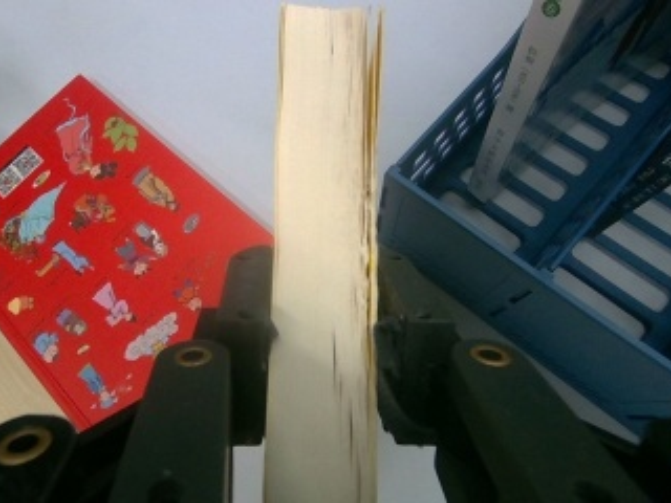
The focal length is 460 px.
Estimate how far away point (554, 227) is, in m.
0.285
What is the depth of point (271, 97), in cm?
35.3
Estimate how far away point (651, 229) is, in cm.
27.6
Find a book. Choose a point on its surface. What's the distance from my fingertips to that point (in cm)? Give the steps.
Where the fingertips would meet: at (308, 278), depth ≈ 11.2 cm
Book: at (84, 233), depth ≈ 32.7 cm
Forward = object depth − fingertip depth = 32.7 − 11.2 = 21.5 cm
Right of the fingertips ≈ -14.3 cm
Down from the fingertips ≈ -2.0 cm
Total distance = √(forward² + right² + down²) = √(21.5² + (-14.3)² + (-2.0)²) = 25.9 cm
